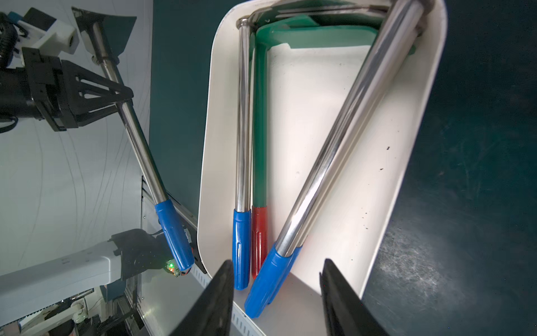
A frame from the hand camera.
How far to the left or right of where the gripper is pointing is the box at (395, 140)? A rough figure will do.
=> Maybe 13 centimetres right.
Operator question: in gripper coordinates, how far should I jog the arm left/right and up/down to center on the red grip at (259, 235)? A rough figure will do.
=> You'd move 2 centimetres left and 13 centimetres down.
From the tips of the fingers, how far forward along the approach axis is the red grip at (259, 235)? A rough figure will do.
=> Around 15 centimetres to go.
